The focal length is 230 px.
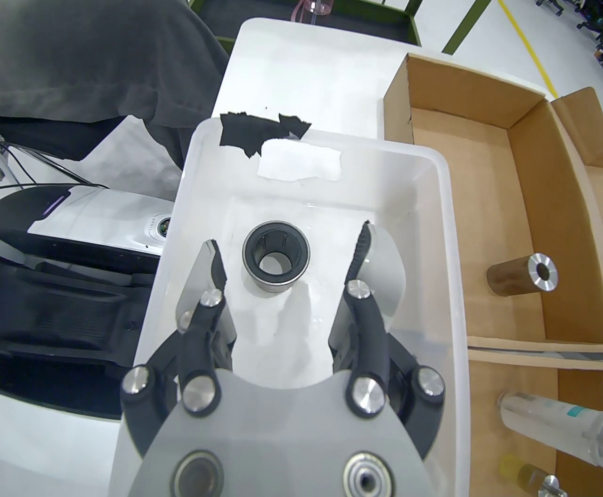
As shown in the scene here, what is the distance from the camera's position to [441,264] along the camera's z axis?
0.16 meters

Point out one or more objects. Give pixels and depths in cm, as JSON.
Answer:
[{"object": "short black-and-steel cylindrical bearing", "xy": [275, 281], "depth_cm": 16.9}, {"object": "white plastic bin", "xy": [447, 225], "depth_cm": 16.2}]

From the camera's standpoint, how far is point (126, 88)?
0.35 meters

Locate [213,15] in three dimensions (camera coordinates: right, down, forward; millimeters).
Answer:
(-242, -656, 611)

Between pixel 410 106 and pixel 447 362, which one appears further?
pixel 410 106

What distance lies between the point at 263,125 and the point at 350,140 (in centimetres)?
6.8

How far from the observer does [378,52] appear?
358mm

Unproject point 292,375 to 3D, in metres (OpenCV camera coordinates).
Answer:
(-0.004, 0.130, 0.212)

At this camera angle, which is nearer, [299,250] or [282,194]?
[299,250]

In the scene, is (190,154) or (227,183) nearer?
(190,154)

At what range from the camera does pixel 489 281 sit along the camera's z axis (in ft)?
0.82

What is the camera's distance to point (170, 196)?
869 mm

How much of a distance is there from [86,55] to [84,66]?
0.067ft

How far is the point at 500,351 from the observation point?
169mm

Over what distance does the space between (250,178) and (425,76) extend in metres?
0.26

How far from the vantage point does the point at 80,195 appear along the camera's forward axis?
486 mm

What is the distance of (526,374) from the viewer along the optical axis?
22.4 centimetres

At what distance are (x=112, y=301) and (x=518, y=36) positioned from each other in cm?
316.1
